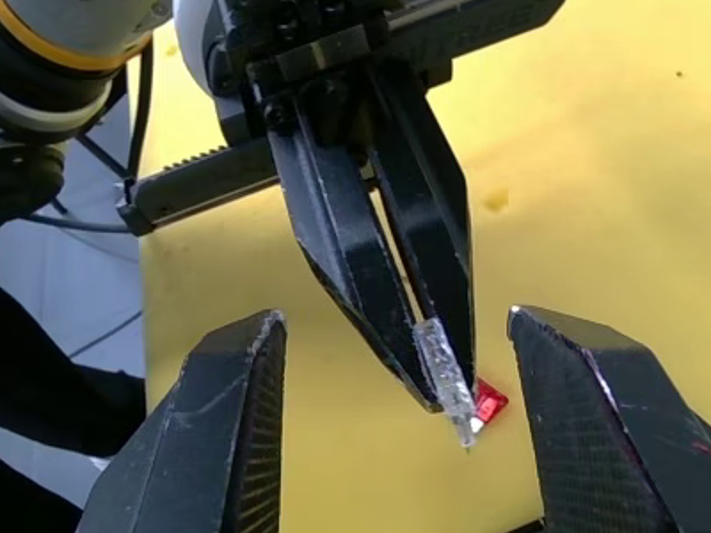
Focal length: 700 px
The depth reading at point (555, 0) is 15.4 cm.
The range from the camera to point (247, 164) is 16.0 cm.
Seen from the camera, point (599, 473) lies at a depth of 7.2 cm.
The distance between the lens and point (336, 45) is 13.0 cm.
